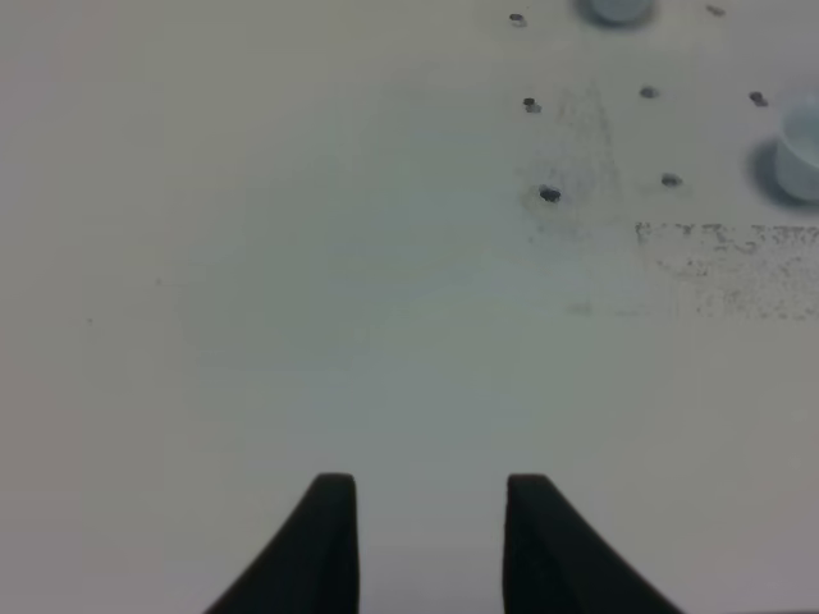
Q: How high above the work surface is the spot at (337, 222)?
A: 0.0 cm
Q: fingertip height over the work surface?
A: 20.5 cm
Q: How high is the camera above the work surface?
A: 32.6 cm
